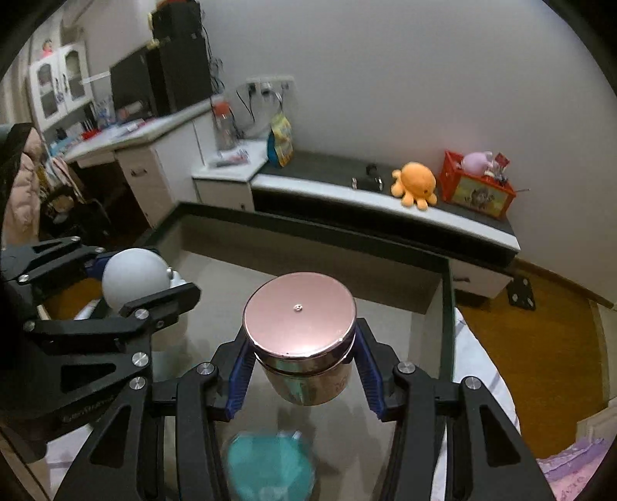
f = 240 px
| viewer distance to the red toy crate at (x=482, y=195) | 0.735 meters |
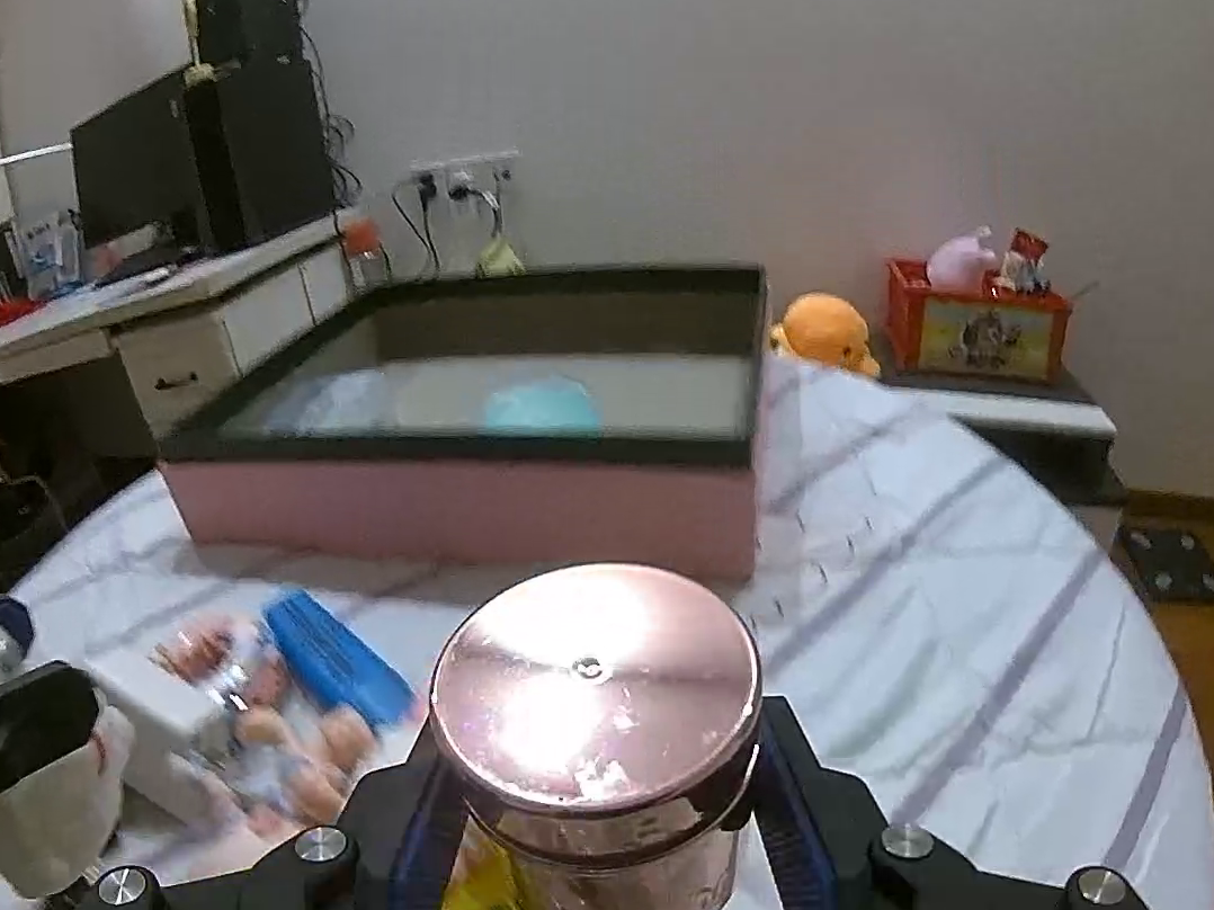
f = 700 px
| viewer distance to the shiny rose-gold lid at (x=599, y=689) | 0.086 meters |
